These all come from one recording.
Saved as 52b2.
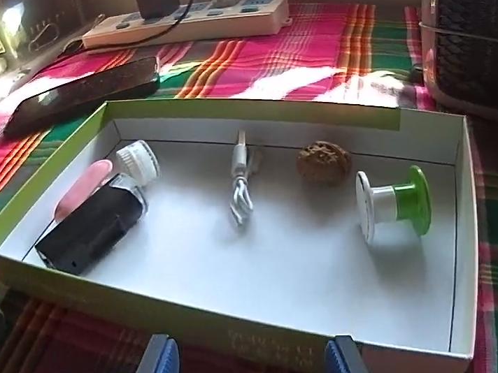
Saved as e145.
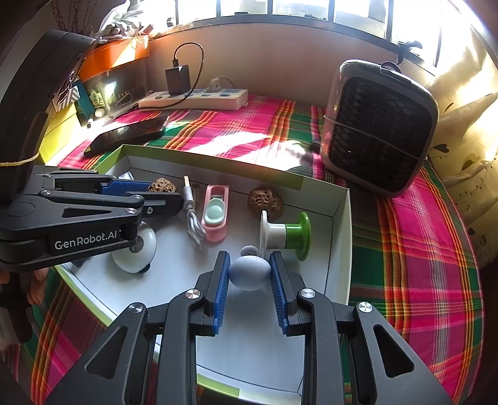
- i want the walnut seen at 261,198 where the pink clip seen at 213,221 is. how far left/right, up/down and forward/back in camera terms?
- 3.3 cm left, 1.6 cm down, 1.1 cm back
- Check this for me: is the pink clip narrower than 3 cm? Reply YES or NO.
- YES
